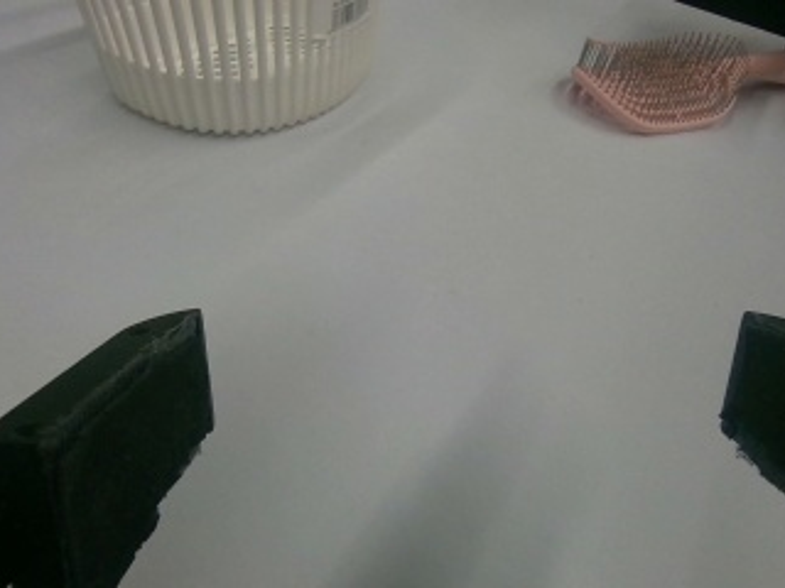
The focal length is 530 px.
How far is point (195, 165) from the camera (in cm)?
24.4
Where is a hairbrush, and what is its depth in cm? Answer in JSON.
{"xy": [663, 82], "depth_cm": 34.5}
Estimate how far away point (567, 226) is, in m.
0.257
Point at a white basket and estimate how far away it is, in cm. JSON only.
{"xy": [226, 67], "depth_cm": 22.9}
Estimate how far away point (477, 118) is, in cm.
30.7
